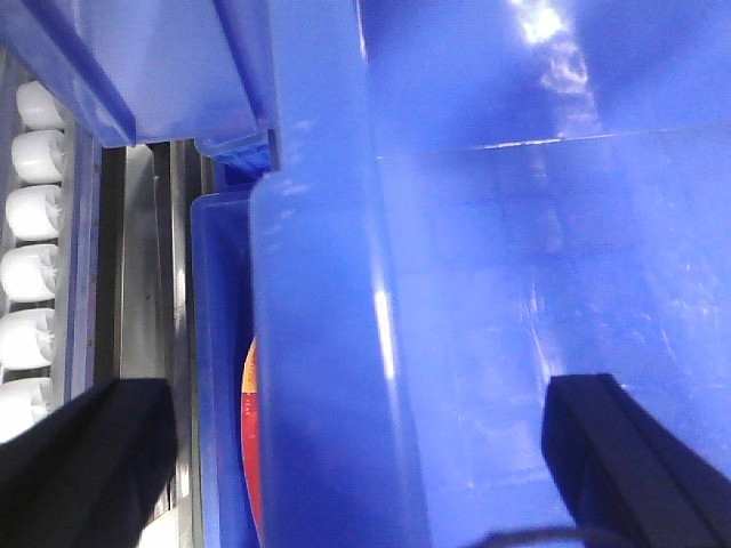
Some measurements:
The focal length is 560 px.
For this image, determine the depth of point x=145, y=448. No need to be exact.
10 centimetres.
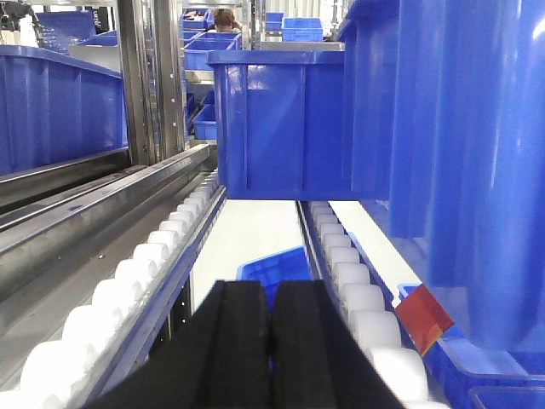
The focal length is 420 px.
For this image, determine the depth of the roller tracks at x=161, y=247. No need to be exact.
38 centimetres.
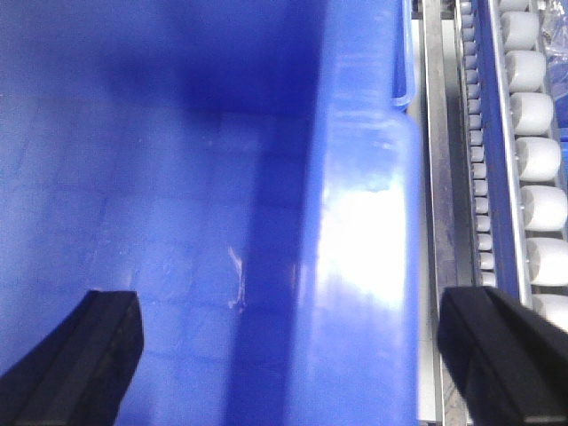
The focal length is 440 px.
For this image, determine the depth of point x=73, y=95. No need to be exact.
30 centimetres.
